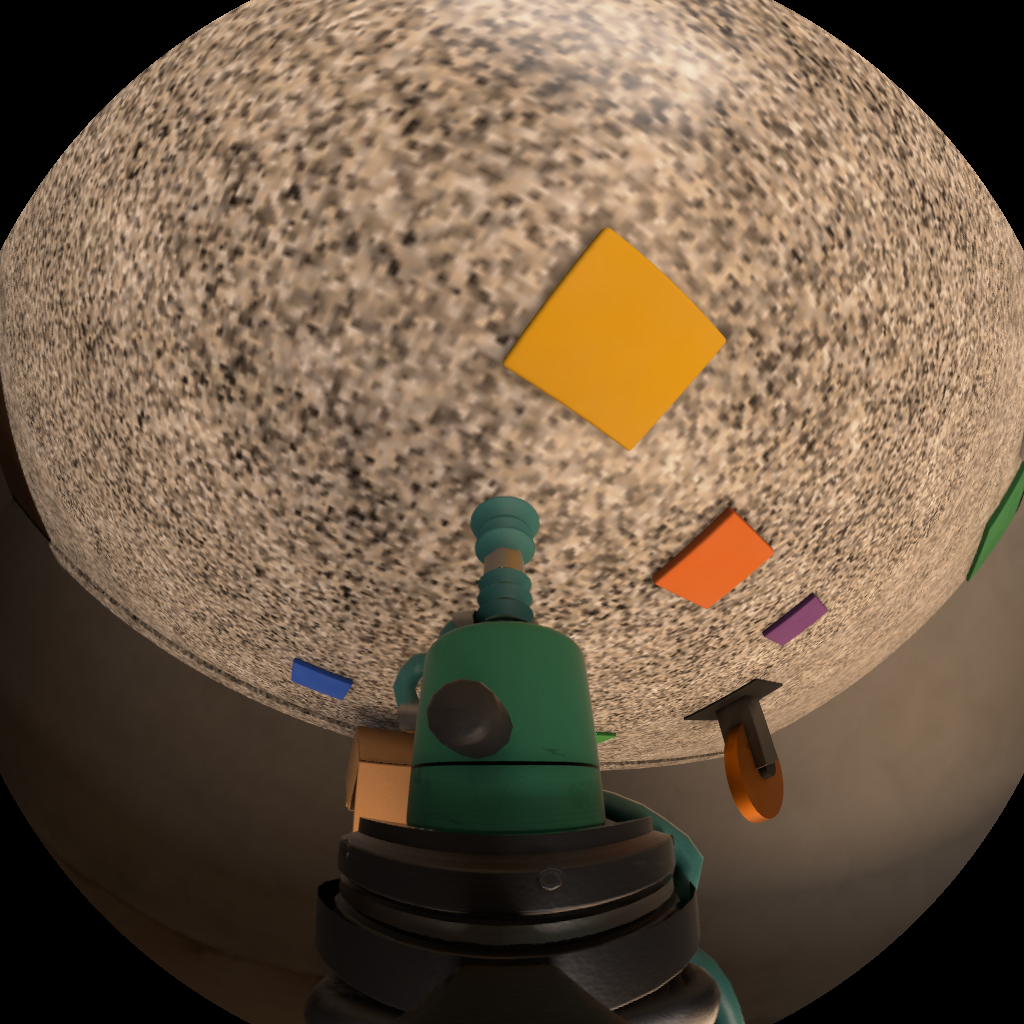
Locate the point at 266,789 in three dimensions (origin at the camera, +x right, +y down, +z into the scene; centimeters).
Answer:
(-269.7, 304.9, 223.4)

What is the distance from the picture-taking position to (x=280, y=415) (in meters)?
0.141

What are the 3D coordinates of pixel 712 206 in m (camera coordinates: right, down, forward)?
(0.082, -0.125, 0.085)

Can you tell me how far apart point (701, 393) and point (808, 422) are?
8.2 cm

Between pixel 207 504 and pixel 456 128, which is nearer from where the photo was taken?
pixel 456 128

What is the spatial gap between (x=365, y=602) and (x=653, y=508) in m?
0.202

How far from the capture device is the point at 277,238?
0.089 metres

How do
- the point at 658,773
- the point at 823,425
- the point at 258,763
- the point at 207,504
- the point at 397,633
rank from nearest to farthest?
the point at 823,425, the point at 207,504, the point at 397,633, the point at 658,773, the point at 258,763

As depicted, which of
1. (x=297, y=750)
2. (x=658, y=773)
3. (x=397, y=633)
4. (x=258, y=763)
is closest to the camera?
(x=397, y=633)

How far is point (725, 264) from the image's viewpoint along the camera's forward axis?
10.0 cm

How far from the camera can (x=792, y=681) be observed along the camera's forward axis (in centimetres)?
42.9

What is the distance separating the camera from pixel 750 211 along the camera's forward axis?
8.2 cm

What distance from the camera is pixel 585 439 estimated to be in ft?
0.509

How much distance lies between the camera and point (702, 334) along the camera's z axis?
0.115m

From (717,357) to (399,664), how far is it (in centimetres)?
33.3

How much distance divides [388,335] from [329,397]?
0.136 feet

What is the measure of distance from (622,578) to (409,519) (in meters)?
0.138

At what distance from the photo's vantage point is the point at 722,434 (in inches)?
5.97

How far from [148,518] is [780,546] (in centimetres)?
51.5

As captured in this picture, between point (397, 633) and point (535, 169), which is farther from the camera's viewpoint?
point (397, 633)

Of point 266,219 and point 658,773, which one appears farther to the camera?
point 658,773

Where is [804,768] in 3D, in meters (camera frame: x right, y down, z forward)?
(1.933, 1.695, 1.237)

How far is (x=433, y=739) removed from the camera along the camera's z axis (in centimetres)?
5.3
